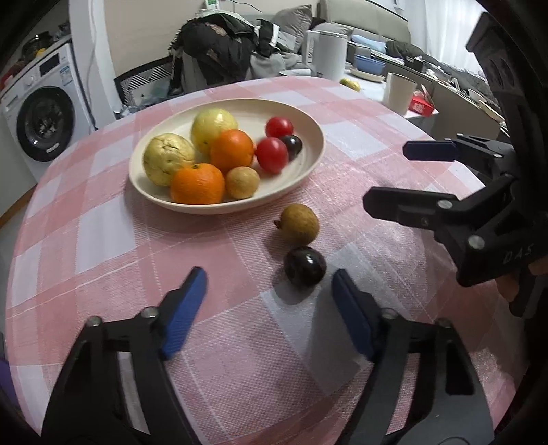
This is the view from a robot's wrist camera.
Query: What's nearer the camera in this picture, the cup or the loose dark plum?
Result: the loose dark plum
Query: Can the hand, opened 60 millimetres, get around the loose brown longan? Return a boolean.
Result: true
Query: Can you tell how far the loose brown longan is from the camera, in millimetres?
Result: 145 millimetres
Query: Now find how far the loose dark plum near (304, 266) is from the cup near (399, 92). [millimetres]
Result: 745 millimetres
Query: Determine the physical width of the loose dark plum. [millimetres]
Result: 29 millimetres
